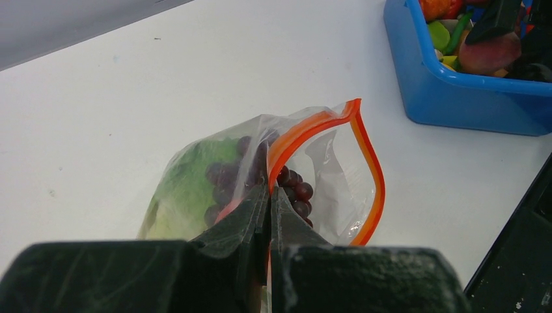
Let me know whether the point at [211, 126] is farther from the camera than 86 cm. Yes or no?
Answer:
No
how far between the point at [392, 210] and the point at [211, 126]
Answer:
Roughly 29.1 cm
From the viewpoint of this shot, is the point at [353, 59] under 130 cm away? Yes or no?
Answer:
Yes
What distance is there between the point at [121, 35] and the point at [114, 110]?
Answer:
Roughly 18.7 cm
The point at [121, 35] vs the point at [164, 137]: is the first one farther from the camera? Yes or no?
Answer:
Yes
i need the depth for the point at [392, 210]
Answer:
Roughly 38.7 cm
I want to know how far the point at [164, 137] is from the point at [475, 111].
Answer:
Roughly 47.0 cm
